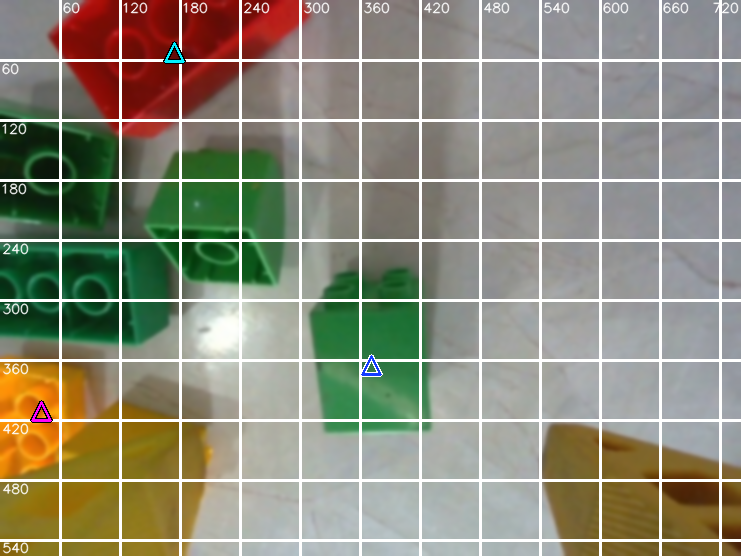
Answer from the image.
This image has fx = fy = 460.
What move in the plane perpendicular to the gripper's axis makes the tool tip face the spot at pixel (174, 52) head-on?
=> Left: 5.4 centimeters; up: 7.4 centimeters
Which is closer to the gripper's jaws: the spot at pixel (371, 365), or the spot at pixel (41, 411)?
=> The spot at pixel (371, 365)
